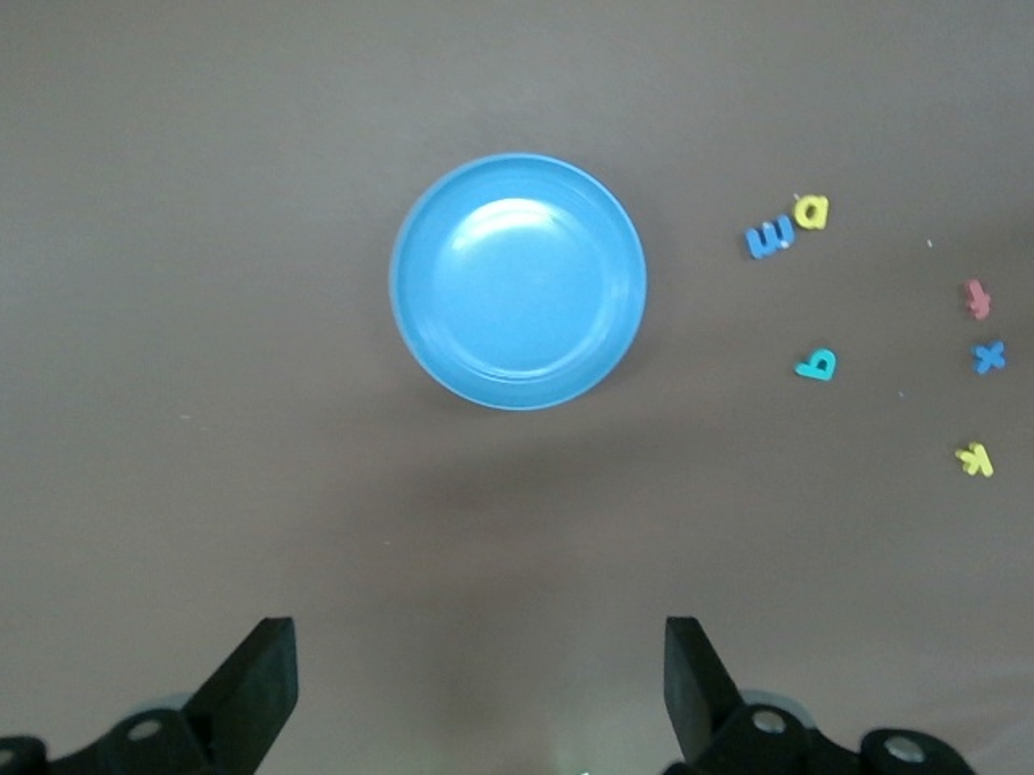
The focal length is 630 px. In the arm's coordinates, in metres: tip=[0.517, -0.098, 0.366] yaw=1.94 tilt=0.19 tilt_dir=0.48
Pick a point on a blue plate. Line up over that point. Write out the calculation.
Blue plate: pixel (519, 267)
Spot straight below the gripper: (500, 351)
Gap right in the image ≈ 0.017 m
Gap up in the image ≈ 0.068 m
Image right, in the arm's axes = (cos(yaw), sin(yaw)) = (cos(1.94), sin(1.94)) = (-0.361, 0.933)
Image up, in the arm's axes = (-sin(yaw), cos(yaw)) = (-0.933, -0.361)
Move = gap right · image right + gap up · image up = 0.017 · (-0.361, 0.933) + 0.068 · (-0.933, -0.361) = (-0.070, -0.009) m
New position = tip + move = (0.517, -0.098) + (-0.070, -0.009) = (0.447, -0.107) m
Distance to move = √((-0.070)² + (-0.009)²) = 0.071 m
Already lined up (within 0.02 m)? 0.071 ≥ 0.02, so no
